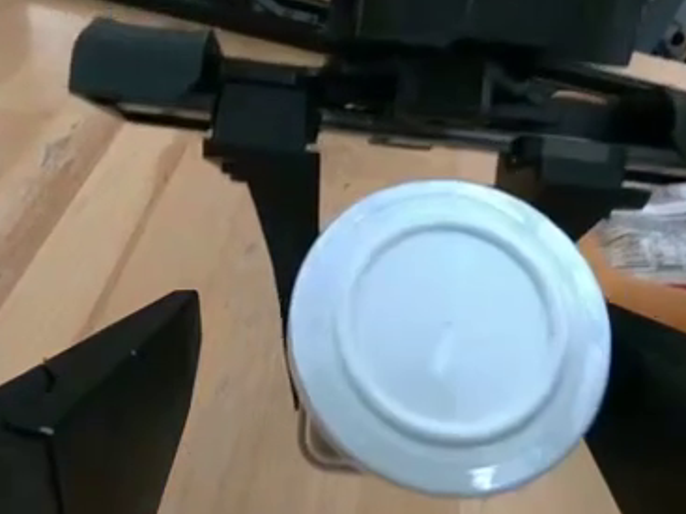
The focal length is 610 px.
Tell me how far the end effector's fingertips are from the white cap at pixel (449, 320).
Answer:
The white cap at pixel (449, 320) lies roughly 3.3 cm from the fingertips.
